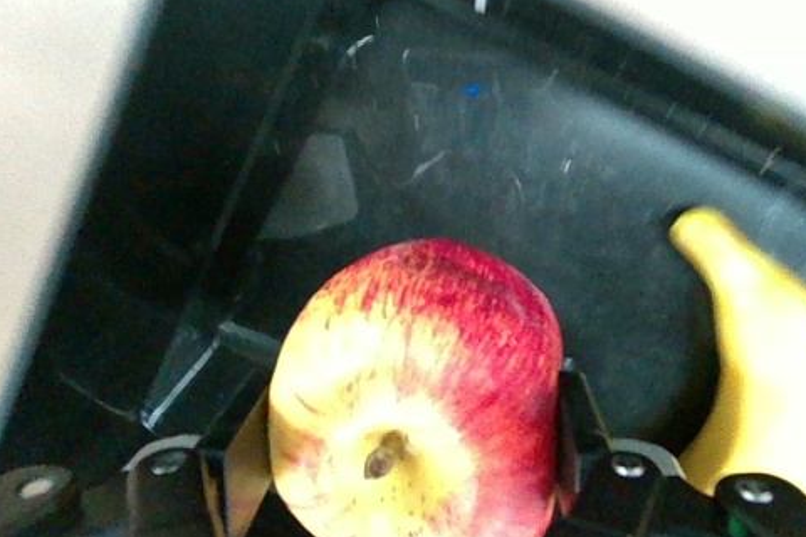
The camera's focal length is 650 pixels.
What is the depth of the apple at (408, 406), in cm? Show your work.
Real size: about 6.0 cm
Edges: (269, 406), (556, 406)
Size in pixels = 556 - 269 = 287 px
Depth = focal length * real size / size in pixels = 650 * 6.0 / 287 = 13.6 cm
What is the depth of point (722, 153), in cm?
24.3
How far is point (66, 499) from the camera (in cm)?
10.5
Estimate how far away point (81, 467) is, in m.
0.237
